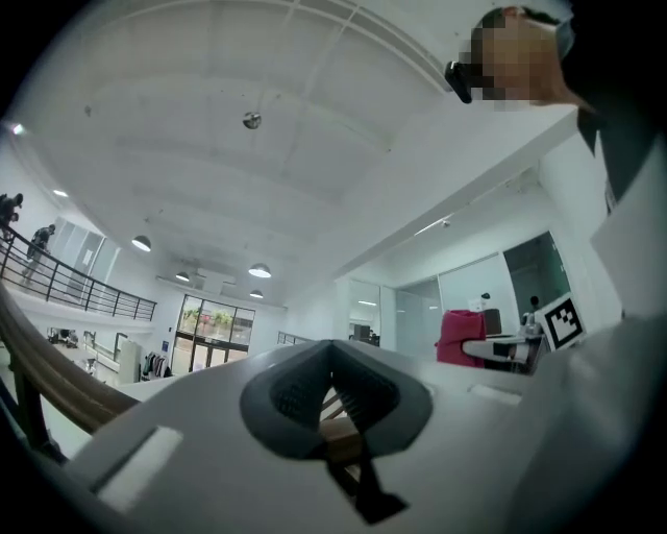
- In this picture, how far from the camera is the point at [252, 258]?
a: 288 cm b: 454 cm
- b
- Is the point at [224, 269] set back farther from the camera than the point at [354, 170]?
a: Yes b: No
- a
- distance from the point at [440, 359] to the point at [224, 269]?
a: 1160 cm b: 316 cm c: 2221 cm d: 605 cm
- d
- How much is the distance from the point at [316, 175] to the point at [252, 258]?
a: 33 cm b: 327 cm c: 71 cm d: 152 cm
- b
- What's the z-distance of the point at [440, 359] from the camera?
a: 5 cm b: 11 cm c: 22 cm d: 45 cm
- c
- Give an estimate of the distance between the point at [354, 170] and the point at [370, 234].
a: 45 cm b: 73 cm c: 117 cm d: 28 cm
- c
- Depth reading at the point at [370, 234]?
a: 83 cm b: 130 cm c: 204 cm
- c
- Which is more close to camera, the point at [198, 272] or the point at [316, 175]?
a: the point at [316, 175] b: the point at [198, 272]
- a
